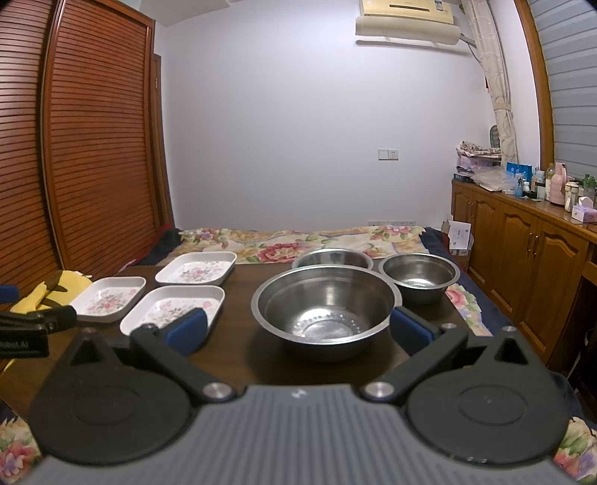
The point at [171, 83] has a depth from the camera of 2.060 m.
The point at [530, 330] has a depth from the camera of 1.024 m.
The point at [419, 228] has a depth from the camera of 1.495 m.
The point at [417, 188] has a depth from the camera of 2.164 m.
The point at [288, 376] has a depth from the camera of 0.274 m.
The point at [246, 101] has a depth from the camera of 2.079 m.
